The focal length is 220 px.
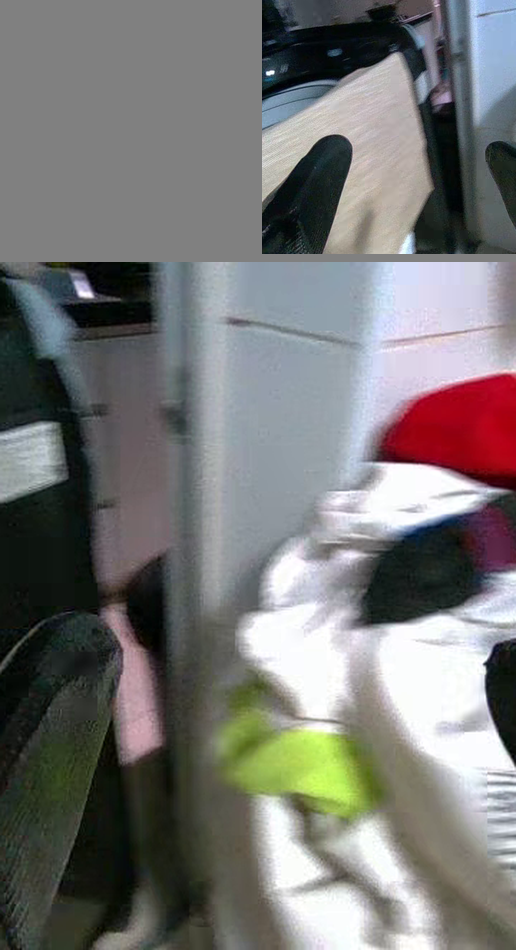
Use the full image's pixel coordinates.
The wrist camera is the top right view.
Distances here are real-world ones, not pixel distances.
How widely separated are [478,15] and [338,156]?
0.47m

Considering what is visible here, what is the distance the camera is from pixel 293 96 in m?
0.66

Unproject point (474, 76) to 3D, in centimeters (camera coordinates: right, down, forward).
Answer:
(20.7, -12.3, 51.5)

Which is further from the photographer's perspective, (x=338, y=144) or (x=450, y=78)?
(x=450, y=78)

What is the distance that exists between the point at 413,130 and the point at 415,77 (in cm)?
10.1

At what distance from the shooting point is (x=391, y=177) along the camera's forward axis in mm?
345

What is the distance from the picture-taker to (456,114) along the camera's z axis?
1.958 feet

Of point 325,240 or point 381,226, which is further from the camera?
point 381,226

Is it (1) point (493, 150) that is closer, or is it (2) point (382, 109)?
(1) point (493, 150)

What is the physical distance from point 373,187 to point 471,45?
380 millimetres

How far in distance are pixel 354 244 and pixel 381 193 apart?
74mm

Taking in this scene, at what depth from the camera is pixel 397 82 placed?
0.36m

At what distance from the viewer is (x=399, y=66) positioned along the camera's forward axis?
36.7 centimetres

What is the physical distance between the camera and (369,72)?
309mm

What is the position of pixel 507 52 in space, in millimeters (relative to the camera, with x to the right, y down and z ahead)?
(252, -160, 451)

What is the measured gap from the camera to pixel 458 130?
62.5cm

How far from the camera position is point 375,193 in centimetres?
31.1
